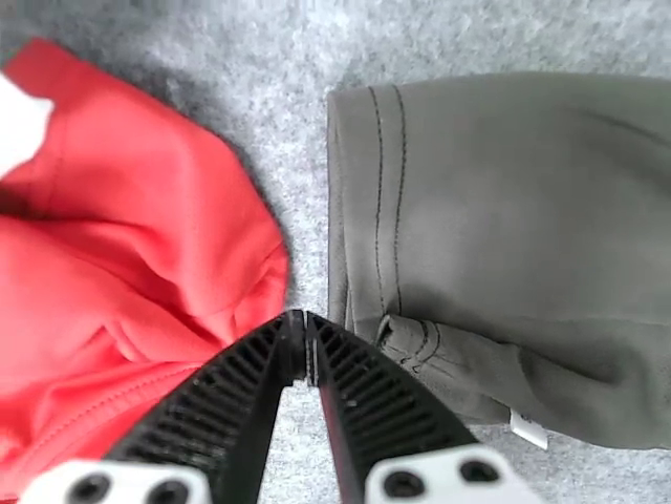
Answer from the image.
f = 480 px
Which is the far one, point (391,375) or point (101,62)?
Point (101,62)
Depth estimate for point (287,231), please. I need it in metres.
Approximately 0.170 m
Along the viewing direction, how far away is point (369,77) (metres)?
Approximately 0.144 m
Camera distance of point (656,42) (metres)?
Approximately 0.140 m
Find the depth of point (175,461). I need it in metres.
Approximately 0.079 m
